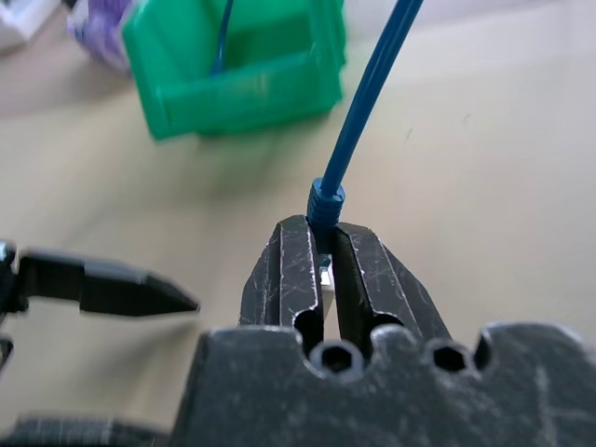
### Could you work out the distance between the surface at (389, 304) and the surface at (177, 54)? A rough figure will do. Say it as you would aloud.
twenty-one centimetres

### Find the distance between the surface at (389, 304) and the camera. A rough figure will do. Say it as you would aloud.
seven centimetres

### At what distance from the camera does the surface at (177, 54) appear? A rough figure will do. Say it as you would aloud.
twenty-two centimetres

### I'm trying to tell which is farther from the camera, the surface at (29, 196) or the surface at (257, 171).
the surface at (29, 196)

